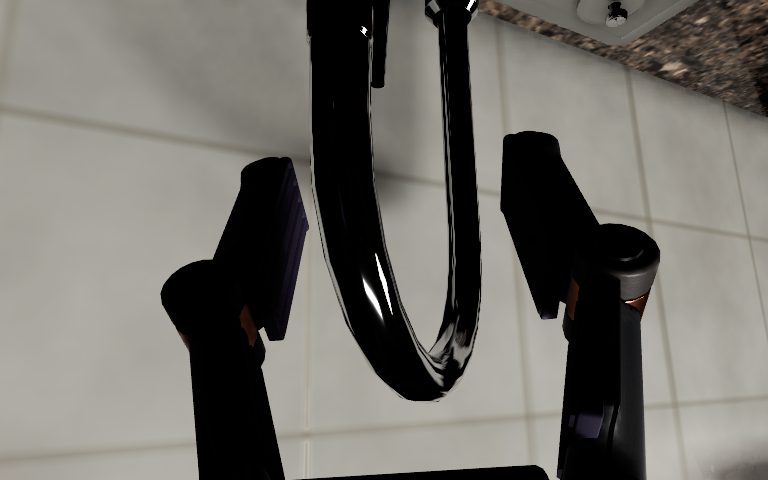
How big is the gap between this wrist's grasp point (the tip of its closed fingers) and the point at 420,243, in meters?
0.30

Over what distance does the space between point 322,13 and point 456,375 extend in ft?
0.57

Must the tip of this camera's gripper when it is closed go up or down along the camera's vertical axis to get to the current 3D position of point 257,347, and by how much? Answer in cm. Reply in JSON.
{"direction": "down", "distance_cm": 3.2}

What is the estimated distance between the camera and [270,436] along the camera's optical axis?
3.64 inches

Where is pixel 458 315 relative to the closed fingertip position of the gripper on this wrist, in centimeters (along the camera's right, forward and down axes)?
(4.0, 17.7, 5.4)

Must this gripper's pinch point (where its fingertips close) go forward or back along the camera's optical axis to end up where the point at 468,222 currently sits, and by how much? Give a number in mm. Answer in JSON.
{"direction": "forward", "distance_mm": 214}

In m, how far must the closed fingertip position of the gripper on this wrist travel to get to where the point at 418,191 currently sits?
0.31

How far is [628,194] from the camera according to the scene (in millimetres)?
579

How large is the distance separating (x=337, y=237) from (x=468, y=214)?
0.622 feet

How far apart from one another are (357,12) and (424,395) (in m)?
0.16

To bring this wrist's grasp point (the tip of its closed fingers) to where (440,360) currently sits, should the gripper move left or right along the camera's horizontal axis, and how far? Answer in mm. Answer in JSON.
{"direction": "right", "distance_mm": 22}

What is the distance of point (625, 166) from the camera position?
0.59 m

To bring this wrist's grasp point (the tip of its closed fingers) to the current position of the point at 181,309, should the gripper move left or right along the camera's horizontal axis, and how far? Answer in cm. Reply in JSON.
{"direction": "left", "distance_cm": 4.3}

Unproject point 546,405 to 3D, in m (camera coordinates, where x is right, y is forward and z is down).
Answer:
(0.144, 0.459, 0.147)

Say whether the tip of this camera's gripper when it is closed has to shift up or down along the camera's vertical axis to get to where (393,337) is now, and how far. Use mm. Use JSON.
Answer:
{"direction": "down", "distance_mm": 45}

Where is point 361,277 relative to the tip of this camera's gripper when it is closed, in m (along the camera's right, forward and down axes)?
(-0.012, 0.044, 0.021)

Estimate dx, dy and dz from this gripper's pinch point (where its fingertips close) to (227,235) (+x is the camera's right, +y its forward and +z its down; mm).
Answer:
(-40, -20, 7)

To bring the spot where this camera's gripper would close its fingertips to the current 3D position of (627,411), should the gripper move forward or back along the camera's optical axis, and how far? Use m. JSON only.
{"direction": "back", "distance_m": 0.056}

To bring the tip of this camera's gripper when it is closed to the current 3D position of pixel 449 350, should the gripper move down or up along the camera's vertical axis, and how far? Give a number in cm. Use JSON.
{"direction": "down", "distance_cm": 6.7}

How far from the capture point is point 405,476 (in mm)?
61
